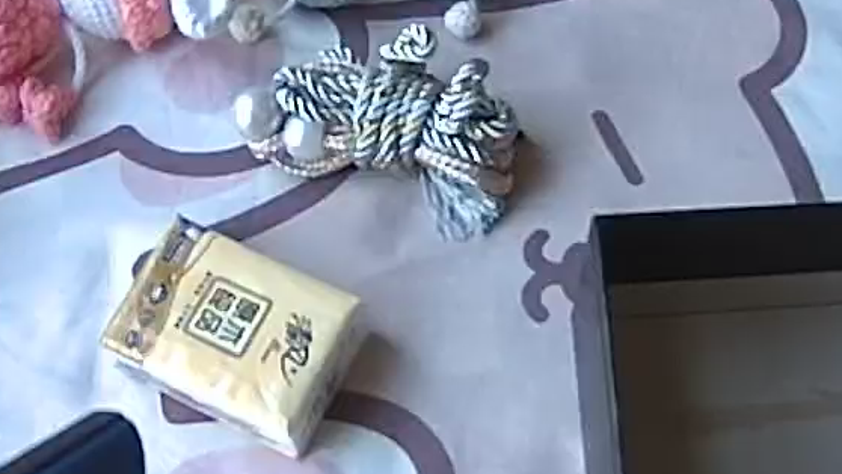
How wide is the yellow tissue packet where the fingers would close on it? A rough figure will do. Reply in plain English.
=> The physical width of the yellow tissue packet comes out to 53mm.
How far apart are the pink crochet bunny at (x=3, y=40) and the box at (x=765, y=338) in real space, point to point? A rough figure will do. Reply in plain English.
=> The distance separating the pink crochet bunny at (x=3, y=40) and the box at (x=765, y=338) is roughly 297mm.
